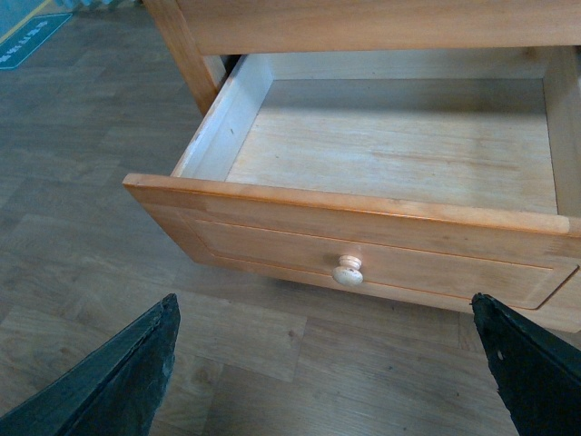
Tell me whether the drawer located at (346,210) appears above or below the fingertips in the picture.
above
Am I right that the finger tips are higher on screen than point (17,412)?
yes
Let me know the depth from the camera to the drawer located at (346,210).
9.2in
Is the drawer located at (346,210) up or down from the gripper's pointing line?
down
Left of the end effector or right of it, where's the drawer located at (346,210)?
right
